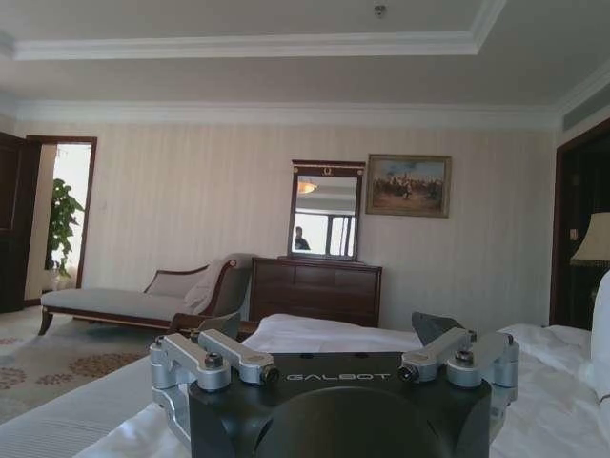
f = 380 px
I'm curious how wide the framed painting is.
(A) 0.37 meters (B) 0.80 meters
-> B
